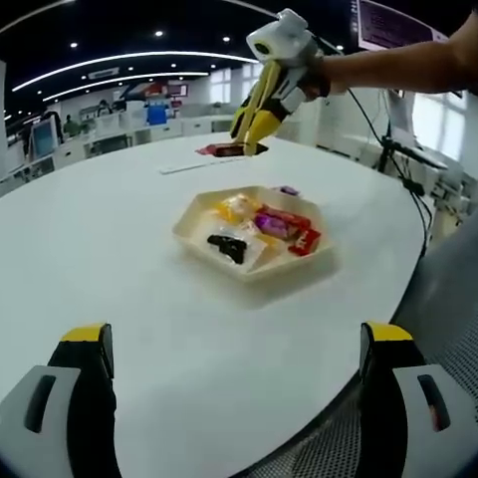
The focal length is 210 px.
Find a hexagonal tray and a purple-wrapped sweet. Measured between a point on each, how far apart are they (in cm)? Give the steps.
Hexagonal tray: pixel (185, 229), depth ~ 28.2 cm
Purple-wrapped sweet: pixel (272, 226), depth ~ 29.2 cm
Difference across the image ~ 12.0 cm
Depth difference = 29.2 - 28.2 = 1.0 cm
Straight-line distance = sqrt(difference across the image**2 + depth difference**2) = sqrt(12.0**2 + 1.0**2) = 12.0 cm
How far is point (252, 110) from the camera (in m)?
0.252
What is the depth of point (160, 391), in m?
0.129
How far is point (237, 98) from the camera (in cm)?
522.1
